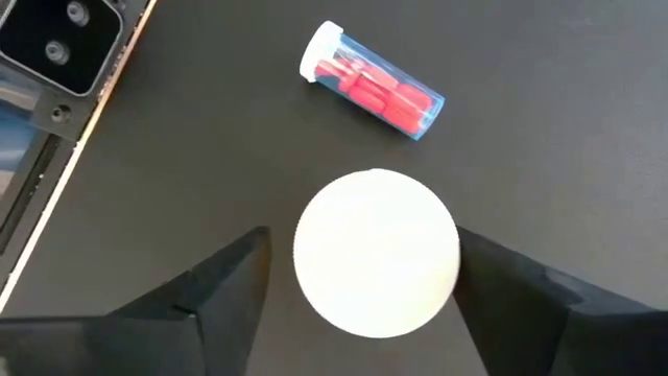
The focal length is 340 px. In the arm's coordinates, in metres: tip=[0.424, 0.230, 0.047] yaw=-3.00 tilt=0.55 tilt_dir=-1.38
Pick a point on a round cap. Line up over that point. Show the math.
Round cap: pixel (377, 236)
Spot straight below the gripper: (365, 242)
Error right in the image ≈ 0.002 m
Error up in the image ≈ 0.001 m
Image right, in the arm's axes = (cos(yaw), sin(yaw)) = (cos(-3.00), sin(-3.00)) = (-0.990, -0.141)
Image up, in the arm's axes = (-sin(yaw), cos(yaw)) = (0.141, -0.990)
Move = error right × image right + error up × image up = 0.002 × (-0.990, -0.141) + 0.001 × (0.141, -0.990) = (-0.002, -0.001) m
New position = tip + move = (0.424, 0.230) + (-0.002, -0.001) = (0.422, 0.229) m
Distance to move = √((-0.002)² + (-0.001)²) = 0.002 m
Lined up already (within 0.02 m)? 0.002 < 0.02, so yes
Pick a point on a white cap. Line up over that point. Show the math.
White cap: pixel (326, 41)
Spot straight below the gripper: (365, 242)
Error right in the image ≈ -0.014 m
Error up in the image ≈ 0.088 m
Image right, in the arm's axes = (cos(yaw), sin(yaw)) = (cos(-3.00), sin(-3.00)) = (-0.990, -0.141)
Image up, in the arm's axes = (-sin(yaw), cos(yaw)) = (0.141, -0.990)
Move = error right × image right + error up × image up = -0.014 × (-0.990, -0.141) + 0.088 × (0.141, -0.990) = (0.026, -0.085) m
New position = tip + move = (0.424, 0.230) + (0.026, -0.085) = (0.450, 0.145) m
Distance to move = √(0.026² + (-0.085)²) = 0.089 m
Lined up already (within 0.02 m)? 0.089 ≥ 0.02, so no
